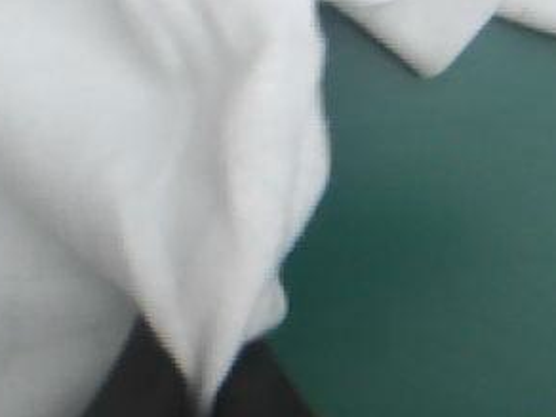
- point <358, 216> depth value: 18 cm.
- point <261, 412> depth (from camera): 9 cm.
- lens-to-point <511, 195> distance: 18 cm.
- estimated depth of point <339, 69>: 17 cm.
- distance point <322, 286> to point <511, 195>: 4 cm.
